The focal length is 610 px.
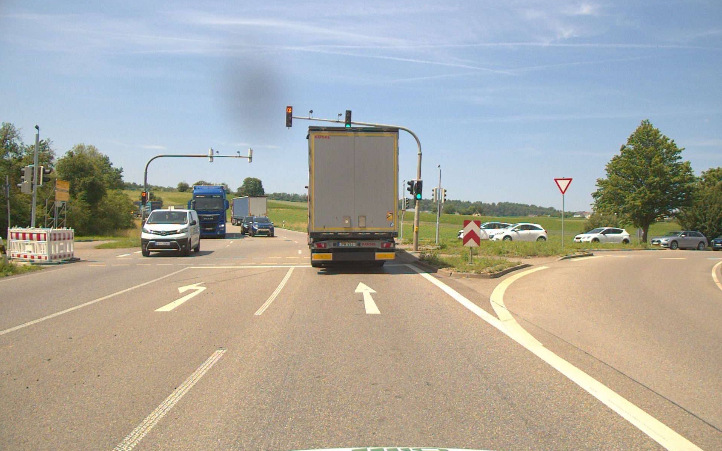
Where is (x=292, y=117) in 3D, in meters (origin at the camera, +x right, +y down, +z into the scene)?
(-3.00, -4.54, 26.99)

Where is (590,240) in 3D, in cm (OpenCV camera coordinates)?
(1514, 95, 4028)

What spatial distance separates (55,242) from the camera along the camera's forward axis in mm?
21071

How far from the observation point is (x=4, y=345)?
7394mm

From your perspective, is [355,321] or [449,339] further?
[355,321]

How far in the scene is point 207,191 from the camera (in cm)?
4713

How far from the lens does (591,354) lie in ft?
23.7

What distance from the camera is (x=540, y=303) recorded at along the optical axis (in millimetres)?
12019

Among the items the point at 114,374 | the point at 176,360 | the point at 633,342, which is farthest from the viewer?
the point at 633,342

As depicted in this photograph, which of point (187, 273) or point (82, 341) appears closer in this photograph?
point (82, 341)

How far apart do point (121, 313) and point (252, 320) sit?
2301 mm

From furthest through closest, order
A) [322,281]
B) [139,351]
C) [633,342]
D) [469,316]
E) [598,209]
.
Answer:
[598,209], [322,281], [469,316], [633,342], [139,351]

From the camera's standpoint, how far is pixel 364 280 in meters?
15.7

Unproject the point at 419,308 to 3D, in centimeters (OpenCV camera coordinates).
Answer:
(104, 143, 1095)

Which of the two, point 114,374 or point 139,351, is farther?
point 139,351

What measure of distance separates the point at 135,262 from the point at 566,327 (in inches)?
659

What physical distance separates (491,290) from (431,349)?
6.60 m

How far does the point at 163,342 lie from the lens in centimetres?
762

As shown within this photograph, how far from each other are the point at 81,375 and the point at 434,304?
22.5 ft

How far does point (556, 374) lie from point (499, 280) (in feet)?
31.5

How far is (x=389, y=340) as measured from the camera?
7.87m

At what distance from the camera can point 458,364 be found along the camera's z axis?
671 centimetres

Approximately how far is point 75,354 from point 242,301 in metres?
4.71
